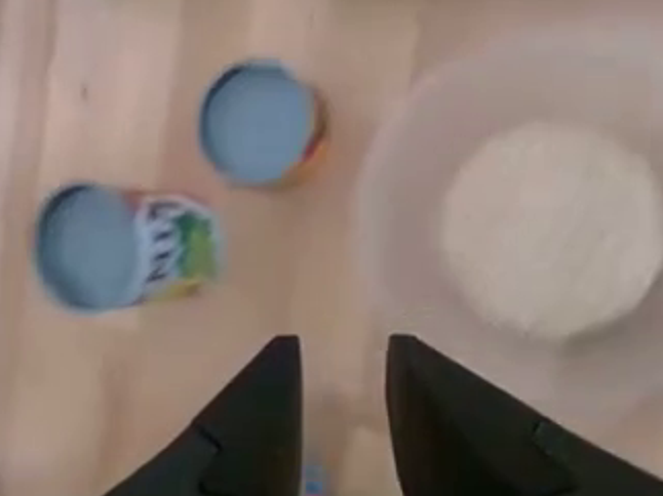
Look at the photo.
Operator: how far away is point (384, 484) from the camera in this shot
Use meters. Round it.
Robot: About 0.35 m
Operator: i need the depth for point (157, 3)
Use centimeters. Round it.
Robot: About 39 cm
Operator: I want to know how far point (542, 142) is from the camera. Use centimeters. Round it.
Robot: About 31 cm
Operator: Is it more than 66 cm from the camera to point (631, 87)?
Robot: No
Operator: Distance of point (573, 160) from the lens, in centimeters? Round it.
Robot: About 31 cm
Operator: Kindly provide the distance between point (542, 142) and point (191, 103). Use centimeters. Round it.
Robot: About 20 cm
